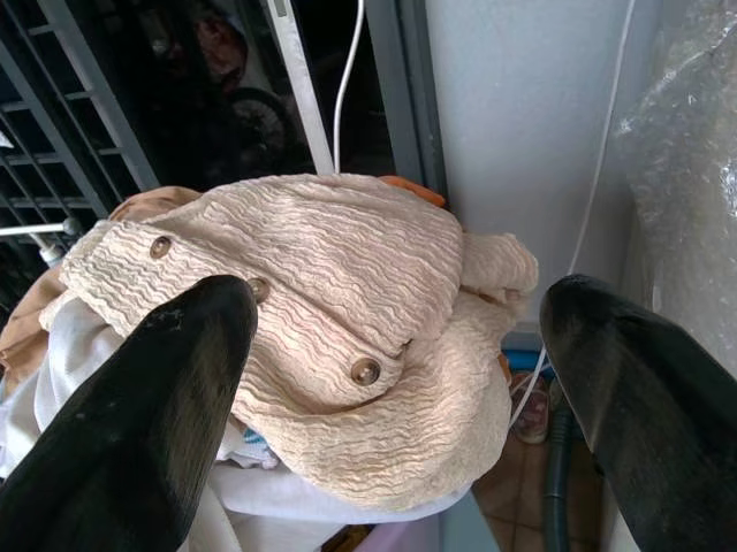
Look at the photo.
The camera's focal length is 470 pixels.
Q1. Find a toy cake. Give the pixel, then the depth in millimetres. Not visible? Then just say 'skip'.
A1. skip

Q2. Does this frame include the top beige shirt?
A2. Yes

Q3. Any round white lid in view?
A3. No

